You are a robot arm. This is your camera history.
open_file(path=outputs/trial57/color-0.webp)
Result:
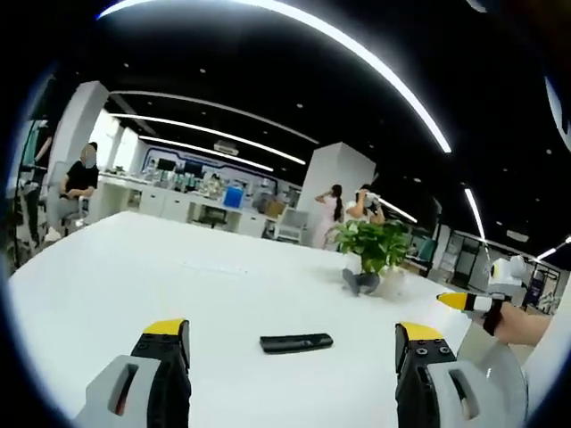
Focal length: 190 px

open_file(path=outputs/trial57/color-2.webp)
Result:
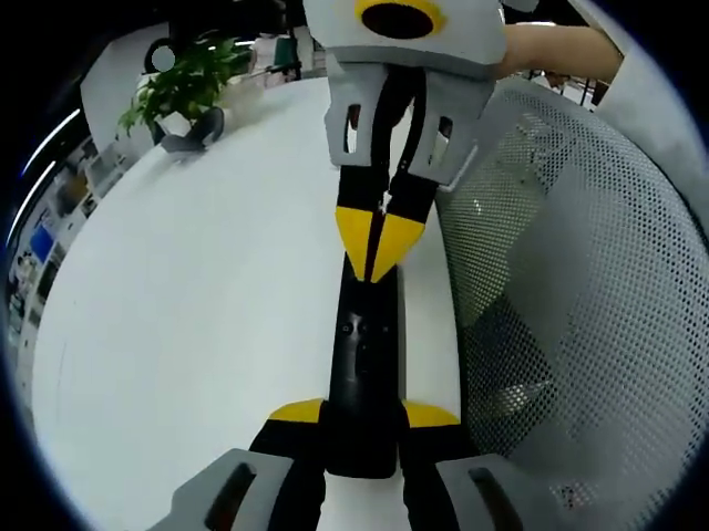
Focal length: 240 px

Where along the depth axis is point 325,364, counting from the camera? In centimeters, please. around 15 cm
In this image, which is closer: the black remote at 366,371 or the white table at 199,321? the black remote
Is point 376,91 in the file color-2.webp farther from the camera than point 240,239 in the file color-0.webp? no
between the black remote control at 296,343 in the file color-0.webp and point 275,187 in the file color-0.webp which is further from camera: point 275,187 in the file color-0.webp
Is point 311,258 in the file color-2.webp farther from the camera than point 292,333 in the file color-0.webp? no
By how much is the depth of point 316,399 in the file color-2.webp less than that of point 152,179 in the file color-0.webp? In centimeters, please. 377 cm
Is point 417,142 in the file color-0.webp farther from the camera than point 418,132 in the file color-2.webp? yes
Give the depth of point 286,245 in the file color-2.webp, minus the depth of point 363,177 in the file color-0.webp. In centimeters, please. -323 cm
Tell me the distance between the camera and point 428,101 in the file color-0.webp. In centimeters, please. around 125 cm
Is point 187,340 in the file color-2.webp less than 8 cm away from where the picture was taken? no
